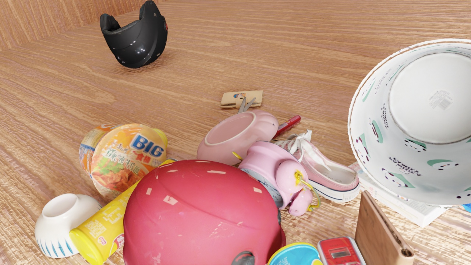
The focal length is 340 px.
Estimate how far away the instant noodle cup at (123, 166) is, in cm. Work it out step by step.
Edges: (92, 182), (163, 132)
Real span ≈ 17.2 cm
Apparent span = √((163 - 92)² + (182 - 132)²) = 87 px
Distance = focal length × real span / apparent span = 340 × 17.2 / 87 = 67.2 cm
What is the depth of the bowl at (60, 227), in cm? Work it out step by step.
Edges: (82, 194), (49, 257)
Real span ≈ 12.3 cm
Apparent span = √((82 - 49)² + (257 - 194)²) = 71 px
Distance = focal length × real span / apparent span = 340 × 12.3 / 71 = 58.9 cm
